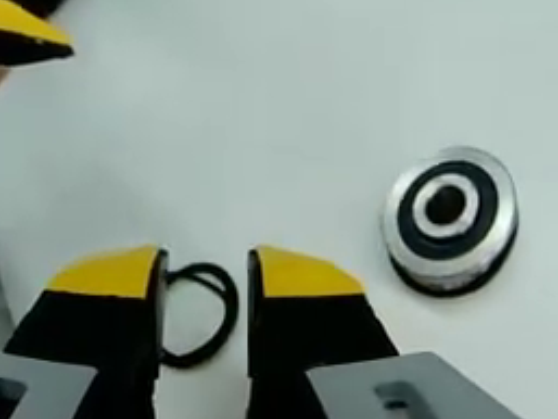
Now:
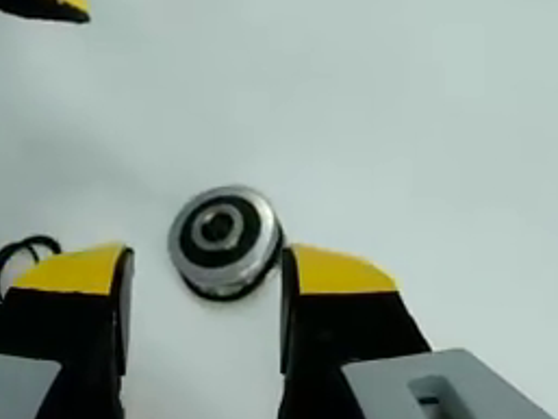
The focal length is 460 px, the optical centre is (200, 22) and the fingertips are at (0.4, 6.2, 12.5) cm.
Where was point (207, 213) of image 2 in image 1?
[428, 190]
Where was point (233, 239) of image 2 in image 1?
[469, 219]
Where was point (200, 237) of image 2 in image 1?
[425, 220]
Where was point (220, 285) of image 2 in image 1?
[445, 277]
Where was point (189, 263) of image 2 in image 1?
[411, 254]
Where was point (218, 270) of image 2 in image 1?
[449, 261]
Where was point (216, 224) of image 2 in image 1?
[443, 202]
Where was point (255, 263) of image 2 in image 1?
[493, 245]
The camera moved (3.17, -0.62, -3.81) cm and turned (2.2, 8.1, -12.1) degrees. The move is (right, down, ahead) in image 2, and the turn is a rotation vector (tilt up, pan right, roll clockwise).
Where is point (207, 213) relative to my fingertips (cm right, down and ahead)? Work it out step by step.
Match in image 1: (428, 190)
Lens distortion: too large to triangulate
Depth ≈ 16.0 cm
Right of the camera ≈ 0.3 cm
Down from the camera ≈ 7.1 cm
Offset = (right, down, depth) - fingertips = (0.3, 7.1, 16.0) - (0.4, 6.2, 12.5) = (-0.1, 0.9, 3.5) cm
Would closing now pinch that exact spot? no
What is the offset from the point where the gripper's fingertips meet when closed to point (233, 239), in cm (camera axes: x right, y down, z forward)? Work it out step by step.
Match in image 1: (469, 219)
Lens distortion: too large to triangulate
Depth ≈ 14.7 cm
Right of the camera ≈ 1.1 cm
Down from the camera ≈ 7.6 cm
Offset = (right, down, depth) - fingertips = (1.1, 7.6, 14.7) - (0.4, 6.2, 12.5) = (0.7, 1.4, 2.2) cm
Would closing now pinch that exact spot? no
